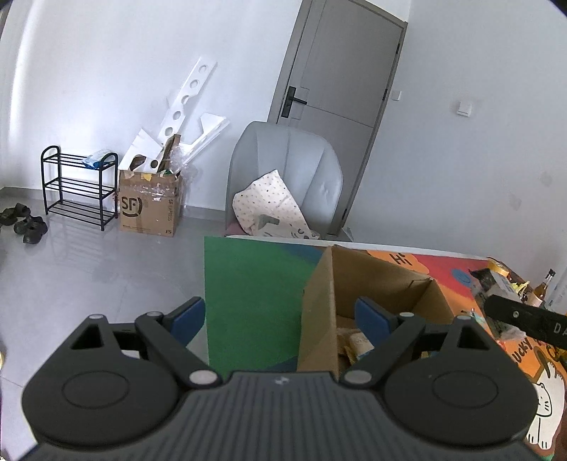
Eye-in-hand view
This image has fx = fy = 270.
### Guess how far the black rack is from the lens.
Roughly 1.62 m from the viewpoint.

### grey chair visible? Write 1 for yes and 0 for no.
1

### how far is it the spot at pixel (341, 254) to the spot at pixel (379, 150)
The distance is about 1.93 m.

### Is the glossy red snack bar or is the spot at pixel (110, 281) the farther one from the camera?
I can't spot any glossy red snack bar.

